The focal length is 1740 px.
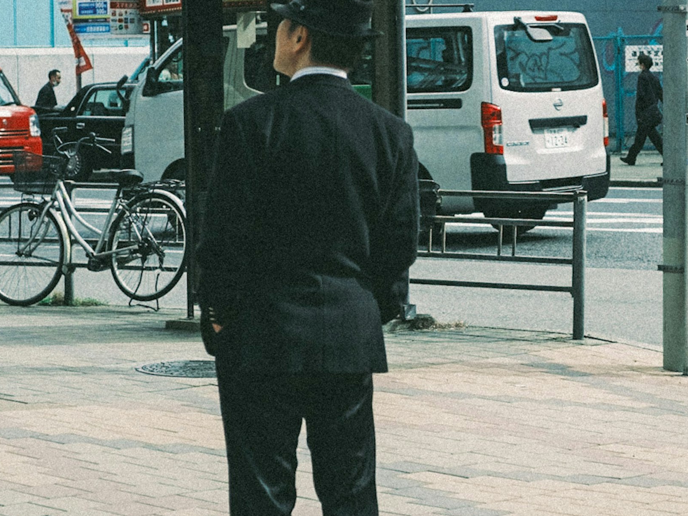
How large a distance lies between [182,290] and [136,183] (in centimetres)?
186

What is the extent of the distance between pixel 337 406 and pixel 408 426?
12.2 ft

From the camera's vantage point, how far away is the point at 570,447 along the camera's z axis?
764 cm

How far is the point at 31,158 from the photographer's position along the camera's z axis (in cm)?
1317

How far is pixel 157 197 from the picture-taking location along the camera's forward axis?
12.7m

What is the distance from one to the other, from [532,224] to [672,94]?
2.49 m

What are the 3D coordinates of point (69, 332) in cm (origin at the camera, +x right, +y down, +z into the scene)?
(-181, 49, 1169)

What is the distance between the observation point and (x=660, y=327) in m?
12.2

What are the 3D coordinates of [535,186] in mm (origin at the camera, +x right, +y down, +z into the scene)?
(1887, -702, 17085)

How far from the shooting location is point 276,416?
14.3 feet

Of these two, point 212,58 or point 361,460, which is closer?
point 361,460

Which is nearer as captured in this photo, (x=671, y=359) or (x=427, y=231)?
(x=671, y=359)

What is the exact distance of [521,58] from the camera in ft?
55.8

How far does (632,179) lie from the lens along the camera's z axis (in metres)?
26.4

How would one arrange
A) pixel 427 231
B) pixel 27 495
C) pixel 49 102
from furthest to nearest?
pixel 49 102
pixel 427 231
pixel 27 495

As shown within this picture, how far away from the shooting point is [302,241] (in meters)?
4.31

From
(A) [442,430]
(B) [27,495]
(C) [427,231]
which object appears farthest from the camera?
(C) [427,231]

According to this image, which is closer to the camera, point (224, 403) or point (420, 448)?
point (224, 403)

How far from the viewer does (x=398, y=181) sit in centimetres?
445

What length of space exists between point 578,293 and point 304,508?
16.1 ft

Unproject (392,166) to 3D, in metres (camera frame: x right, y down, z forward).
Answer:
(0.12, -0.23, 4.44)

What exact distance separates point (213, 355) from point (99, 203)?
43.8ft

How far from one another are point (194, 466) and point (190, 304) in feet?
14.5
